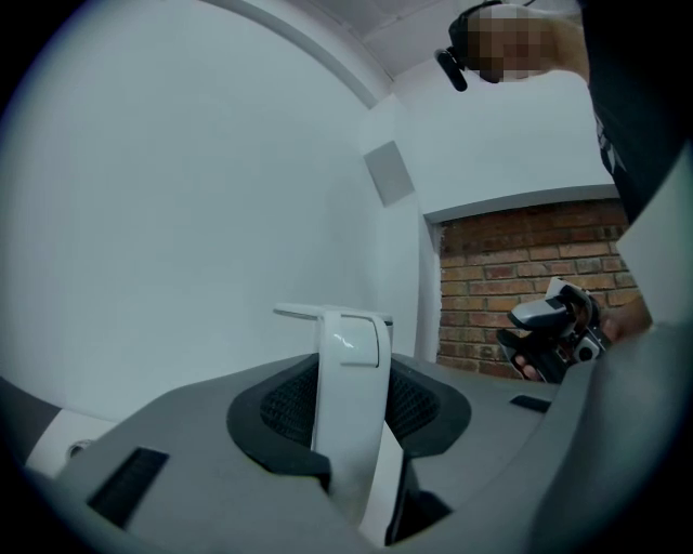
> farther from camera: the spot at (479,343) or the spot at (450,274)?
The spot at (450,274)
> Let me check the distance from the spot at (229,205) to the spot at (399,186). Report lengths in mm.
Approximately 539 millimeters
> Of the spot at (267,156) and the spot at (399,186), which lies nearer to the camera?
The spot at (267,156)
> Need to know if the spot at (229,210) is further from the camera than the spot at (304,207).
No
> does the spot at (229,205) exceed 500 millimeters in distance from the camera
No
